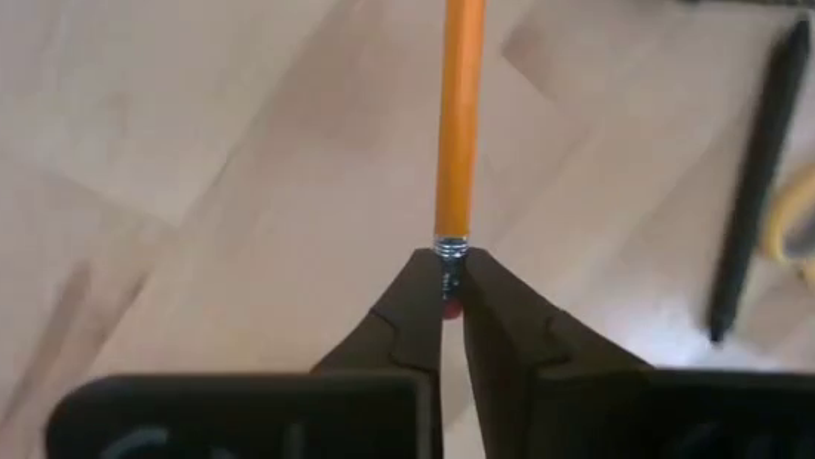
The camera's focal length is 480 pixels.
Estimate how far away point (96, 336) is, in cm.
14.6
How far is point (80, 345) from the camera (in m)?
0.146
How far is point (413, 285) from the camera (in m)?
0.079
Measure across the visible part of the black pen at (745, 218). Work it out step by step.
Physical span ≈ 14.2 cm
Opposite edges: (712, 340), (800, 19)
Span in the image = √((800 - 712)² + (340 - 19)²) = 333 px
